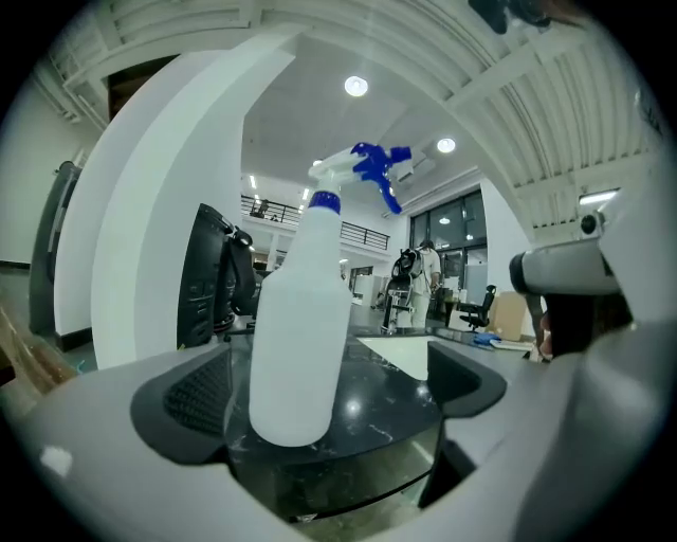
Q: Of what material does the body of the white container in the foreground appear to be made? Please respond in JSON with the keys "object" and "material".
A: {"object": "white container", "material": "plastic"}
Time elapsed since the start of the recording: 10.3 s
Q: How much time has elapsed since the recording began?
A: The elapsed time since the recording began is 10.3 seconds.
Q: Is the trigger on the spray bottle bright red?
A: No, the trigger is blue.
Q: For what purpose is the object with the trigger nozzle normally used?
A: Spraying liquids
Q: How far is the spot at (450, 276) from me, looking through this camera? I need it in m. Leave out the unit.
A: 4.54
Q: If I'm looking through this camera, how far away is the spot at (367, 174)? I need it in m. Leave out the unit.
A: 0.14
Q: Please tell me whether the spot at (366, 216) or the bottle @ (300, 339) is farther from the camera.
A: spot at (366, 216)
